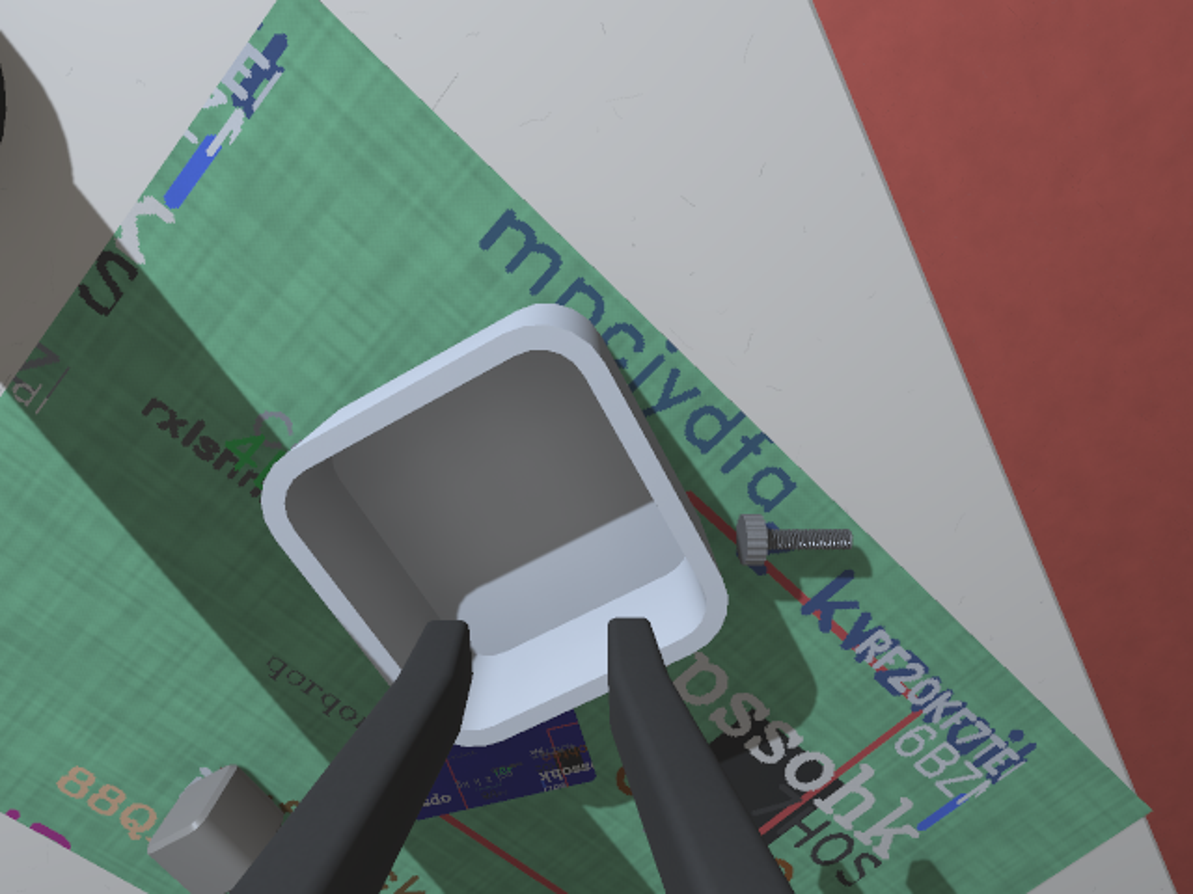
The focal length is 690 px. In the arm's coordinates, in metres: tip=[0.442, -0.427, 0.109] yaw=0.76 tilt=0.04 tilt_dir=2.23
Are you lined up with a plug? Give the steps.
Plug: pixel (215, 831)
Spot straight below the gripper: (558, 450)
Offset right in the image ~ -0.138 m
Offset up in the image ~ -0.148 m
Image right, in the arm's axes = (cos(yaw), sin(yaw)) = (cos(0.76), sin(0.76)) = (0.725, 0.689)
Image up, in the arm's axes = (-sin(yaw), cos(yaw)) = (-0.689, 0.725)
Move = offset right * image right + offset up * image up = -0.138 * (0.725, 0.689) + (-0.148) * (-0.689, 0.725) = (0.002, -0.202) m
Goal = tip + move = (0.442, -0.427) + (0.002, -0.202) = (0.444, -0.629) m
Distance to move = sqrt(0.002**2 + (-0.202)**2) = 0.202 m
Lined up (within 0.02 m)? 0.202 >= 0.02, so no
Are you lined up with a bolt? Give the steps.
Bolt: pixel (763, 539)
Spot straight below the gripper: (558, 450)
Offset right in the image ~ 0.074 m
Offset up in the image ~ -0.030 m
Image right, in the arm's axes = (cos(yaw), sin(yaw)) = (cos(0.76), sin(0.76)) = (0.725, 0.689)
Image up, in the arm's axes = (-sin(yaw), cos(yaw)) = (-0.689, 0.725)
Move = offset right * image right + offset up * image up = 0.074 * (0.725, 0.689) + (-0.030) * (-0.689, 0.725) = (0.074, 0.029) m
Goal = tip + move = (0.442, -0.427) + (0.074, 0.029) = (0.516, -0.398) m
Distance to move = sqrt(0.074**2 + 0.029**2) = 0.079 m
Lined up (within 0.02 m)? 0.079 >= 0.02, so no
